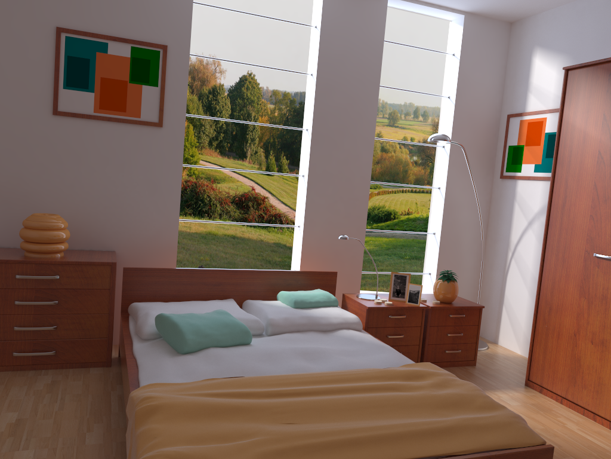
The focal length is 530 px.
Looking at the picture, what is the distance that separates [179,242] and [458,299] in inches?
121

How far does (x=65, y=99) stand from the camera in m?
3.21

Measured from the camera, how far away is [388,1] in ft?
13.0

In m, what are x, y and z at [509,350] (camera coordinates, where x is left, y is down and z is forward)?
(-1.59, 0.94, 4.13)

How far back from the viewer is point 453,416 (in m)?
2.04

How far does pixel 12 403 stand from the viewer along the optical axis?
8.31 feet

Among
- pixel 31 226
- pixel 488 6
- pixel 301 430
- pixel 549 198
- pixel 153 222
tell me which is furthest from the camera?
pixel 488 6

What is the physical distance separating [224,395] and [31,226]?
1656 millimetres

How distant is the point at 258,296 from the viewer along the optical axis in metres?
3.53

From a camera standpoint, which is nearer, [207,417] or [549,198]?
[207,417]

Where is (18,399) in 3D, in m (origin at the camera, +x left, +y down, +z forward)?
(1.40, 0.83, 2.58)

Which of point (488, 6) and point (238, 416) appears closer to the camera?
point (238, 416)

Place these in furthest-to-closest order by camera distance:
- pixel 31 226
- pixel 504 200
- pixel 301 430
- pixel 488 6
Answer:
pixel 504 200, pixel 488 6, pixel 31 226, pixel 301 430

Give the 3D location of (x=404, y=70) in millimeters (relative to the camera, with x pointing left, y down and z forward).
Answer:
(-1122, -1796, 5976)

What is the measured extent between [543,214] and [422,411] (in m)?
2.40

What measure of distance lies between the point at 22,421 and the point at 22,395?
0.29 m

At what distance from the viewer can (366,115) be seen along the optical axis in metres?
3.94

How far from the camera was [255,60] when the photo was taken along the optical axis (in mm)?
5682

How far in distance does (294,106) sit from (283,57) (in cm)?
54

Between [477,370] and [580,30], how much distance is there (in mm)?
2451

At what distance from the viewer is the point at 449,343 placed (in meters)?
3.59

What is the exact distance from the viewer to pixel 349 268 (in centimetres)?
403

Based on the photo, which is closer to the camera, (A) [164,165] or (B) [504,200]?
(A) [164,165]
